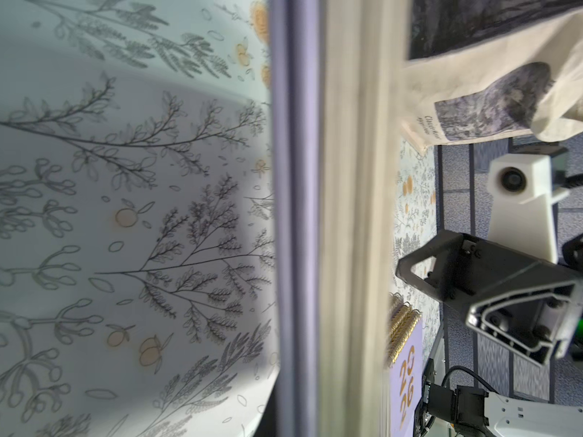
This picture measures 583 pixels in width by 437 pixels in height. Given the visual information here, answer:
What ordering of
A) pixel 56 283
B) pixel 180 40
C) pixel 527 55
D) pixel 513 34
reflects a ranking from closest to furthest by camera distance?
1. pixel 56 283
2. pixel 180 40
3. pixel 513 34
4. pixel 527 55

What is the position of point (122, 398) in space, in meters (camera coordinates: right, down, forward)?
(-0.083, 0.083, 0.129)

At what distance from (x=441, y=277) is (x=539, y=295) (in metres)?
0.068

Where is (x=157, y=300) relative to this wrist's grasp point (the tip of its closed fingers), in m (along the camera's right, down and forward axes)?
(-0.080, -0.008, 0.045)

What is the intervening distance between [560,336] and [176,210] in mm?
266

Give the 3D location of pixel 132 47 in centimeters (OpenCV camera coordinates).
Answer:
(-8.1, -8.2, 13.2)

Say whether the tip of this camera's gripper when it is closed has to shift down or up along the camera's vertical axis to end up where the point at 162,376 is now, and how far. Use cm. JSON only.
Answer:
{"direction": "down", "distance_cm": 3.2}

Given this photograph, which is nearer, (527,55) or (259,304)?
(259,304)

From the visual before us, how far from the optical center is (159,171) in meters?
0.142

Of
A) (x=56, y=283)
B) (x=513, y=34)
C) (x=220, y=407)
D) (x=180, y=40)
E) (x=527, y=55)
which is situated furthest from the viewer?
(x=527, y=55)

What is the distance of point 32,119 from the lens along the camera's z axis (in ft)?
0.350

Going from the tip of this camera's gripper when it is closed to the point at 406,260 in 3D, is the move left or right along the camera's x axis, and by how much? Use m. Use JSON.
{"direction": "right", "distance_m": 0.102}

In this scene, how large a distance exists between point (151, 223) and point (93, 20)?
9.1 centimetres

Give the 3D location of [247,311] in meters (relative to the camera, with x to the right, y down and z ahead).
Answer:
(-0.032, 0.065, 0.187)

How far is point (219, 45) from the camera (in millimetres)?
170

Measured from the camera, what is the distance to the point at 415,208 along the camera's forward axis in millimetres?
551

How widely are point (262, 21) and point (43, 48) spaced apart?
0.145 metres

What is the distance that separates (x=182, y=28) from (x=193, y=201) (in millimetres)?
97

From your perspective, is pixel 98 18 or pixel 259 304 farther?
pixel 259 304

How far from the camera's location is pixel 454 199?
745 mm

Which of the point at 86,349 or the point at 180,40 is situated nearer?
the point at 86,349

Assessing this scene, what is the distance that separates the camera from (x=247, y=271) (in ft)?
0.615

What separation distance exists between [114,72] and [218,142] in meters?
0.060

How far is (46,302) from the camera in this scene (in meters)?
0.109

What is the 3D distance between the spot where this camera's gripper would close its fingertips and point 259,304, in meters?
0.106

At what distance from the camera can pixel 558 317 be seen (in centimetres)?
15.3

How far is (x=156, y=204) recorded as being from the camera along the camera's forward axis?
140 mm
